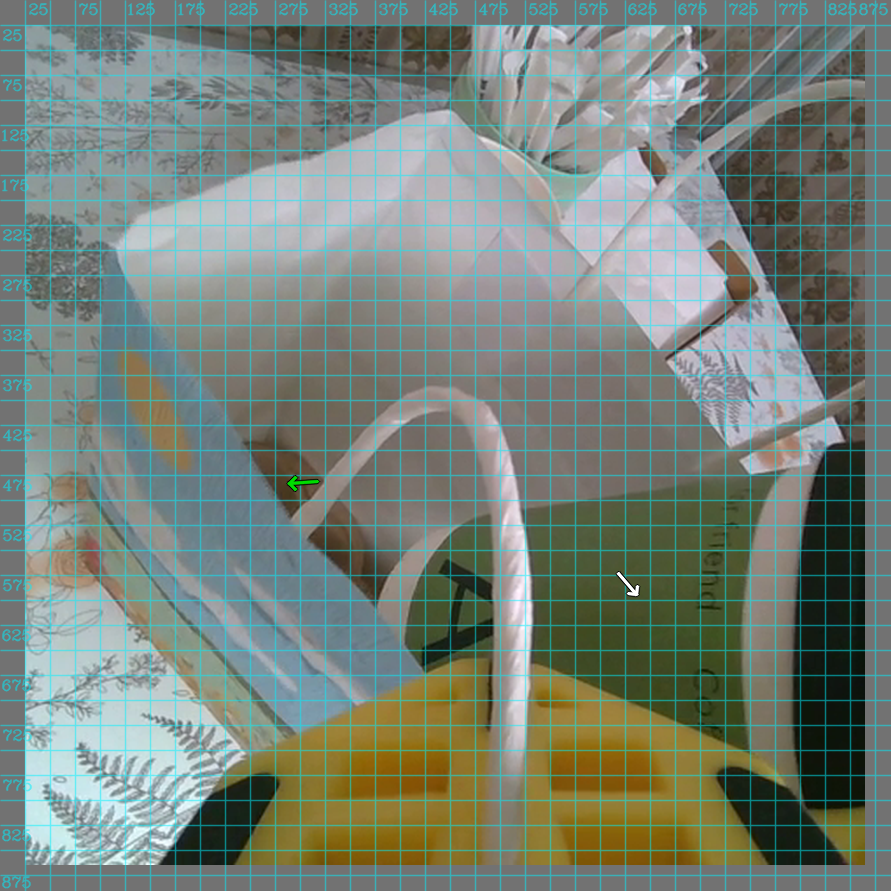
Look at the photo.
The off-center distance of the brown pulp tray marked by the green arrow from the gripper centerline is 10.7 cm to the left.
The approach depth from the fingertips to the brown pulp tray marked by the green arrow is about 25.0 cm.
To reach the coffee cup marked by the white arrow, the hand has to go right.
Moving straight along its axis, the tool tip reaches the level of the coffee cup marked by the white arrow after 2.5 cm.
